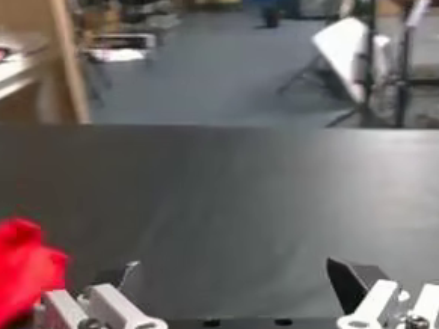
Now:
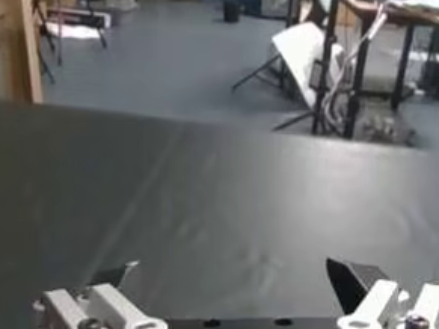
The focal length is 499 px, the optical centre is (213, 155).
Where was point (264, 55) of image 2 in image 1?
[307, 55]
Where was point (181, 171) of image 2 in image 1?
[213, 174]
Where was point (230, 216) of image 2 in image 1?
[261, 213]
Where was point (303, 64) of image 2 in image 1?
[348, 60]
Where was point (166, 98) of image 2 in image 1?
[213, 109]
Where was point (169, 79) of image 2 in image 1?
[215, 90]
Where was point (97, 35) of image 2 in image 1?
[141, 55]
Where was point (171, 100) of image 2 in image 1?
[218, 110]
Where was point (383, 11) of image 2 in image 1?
out of view
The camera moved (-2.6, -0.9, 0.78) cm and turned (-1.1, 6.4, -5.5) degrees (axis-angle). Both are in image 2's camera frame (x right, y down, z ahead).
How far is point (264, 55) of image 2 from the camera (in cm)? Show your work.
Match in image 1: (307, 55)
Lens distortion: small
With the camera's turn undone = (307, 55) rotated by (1.1, -6.4, 5.5) degrees = (260, 53)
Disparity in x = 260 − 264 = -4 px, too small to triangulate
Depth by eye ≈ 432.9 cm
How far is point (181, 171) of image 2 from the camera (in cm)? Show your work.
Match in image 1: (213, 174)
Lens distortion: small
With the camera's turn undone = (213, 174) rotated by (1.1, -6.4, 5.5) degrees = (156, 162)
Disparity in x = 156 − 181 = -25 px
Pixels from centre = 156 − 213 = -57 px
Depth = (focal length × move right − pixels from centre × move ahead) / disparity = (499 × (-2.6) − (-57) × 0.78) / (-25) = (-1297.4 − (-44.46)) / (-25) = -1252.94 / (-25) = 50.1 cm
